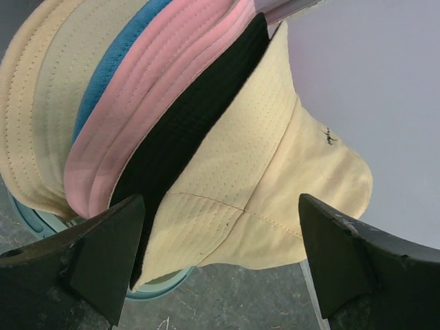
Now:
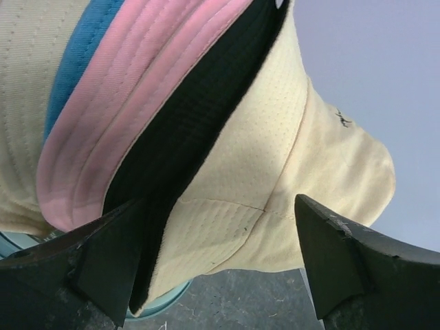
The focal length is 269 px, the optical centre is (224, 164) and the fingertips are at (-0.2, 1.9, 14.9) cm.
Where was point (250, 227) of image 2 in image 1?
[231, 223]
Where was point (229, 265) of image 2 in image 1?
[216, 258]
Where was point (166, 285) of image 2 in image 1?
[161, 268]
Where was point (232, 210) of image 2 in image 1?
[214, 207]
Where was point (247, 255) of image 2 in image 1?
[230, 249]
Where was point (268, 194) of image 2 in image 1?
[248, 197]
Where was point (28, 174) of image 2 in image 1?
[59, 166]
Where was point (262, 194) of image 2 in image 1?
[242, 196]
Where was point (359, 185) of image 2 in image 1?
[334, 196]
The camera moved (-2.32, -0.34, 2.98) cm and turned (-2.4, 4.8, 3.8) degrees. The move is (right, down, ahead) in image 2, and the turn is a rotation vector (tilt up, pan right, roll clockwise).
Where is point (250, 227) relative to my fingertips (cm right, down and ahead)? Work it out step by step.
In image 1: (231, 223)
Lens distortion: small
With the camera's turn undone = (231, 223) rotated by (2.4, -4.8, -3.8) degrees = (212, 211)
Disparity in x = 212 - 250 = -38 px
Pixels from centre = 212 - 224 = -12 px
Depth = (focal length × move right - pixels from centre × move ahead) / disparity = (269 × (-2.32) - (-12) × 2.98) / (-38) = (-624.08 - (-35.76)) / (-38) = -588.32 / (-38) = 15.5 cm
Right of the camera = (x - centre x) × depth / focal length = (250 - 224) × 15.5 / 269 = 1.5 cm
Down from the camera = (y - centre y) × depth / focal length = (227 - 164) × 15.5 / 269 = 3.6 cm
From the fingertips = (right, down, depth) - fingertips = (1.5, 3.6, 15.5) - (-0.2, 1.9, 14.9) = (1.7, 1.7, 0.6) cm
Between the fingers? maybe
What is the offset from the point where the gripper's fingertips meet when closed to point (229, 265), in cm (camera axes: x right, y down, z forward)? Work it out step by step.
In image 1: (216, 258)
Lens distortion: small
With the camera's turn undone = (216, 258) rotated by (2.4, -4.8, -3.8) degrees = (199, 247)
Disparity in x = 199 - 229 = -30 px
Pixels from centre = 199 - 224 = -25 px
Depth = (focal length × move right - pixels from centre × move ahead) / disparity = (269 × (-2.32) - (-25) × 2.98) / (-30) = (-624.08 - (-74.5)) / (-30) = -549.58 / (-30) = 18.3 cm
Right of the camera = (x - centre x) × depth / focal length = (229 - 224) × 18.3 / 269 = 0.3 cm
Down from the camera = (y - centre y) × depth / focal length = (265 - 164) × 18.3 / 269 = 6.9 cm
From the fingertips = (right, down, depth) - fingertips = (0.3, 6.9, 18.3) - (-0.2, 1.9, 14.9) = (0.5, 5.0, 3.4) cm
Between the fingers? no
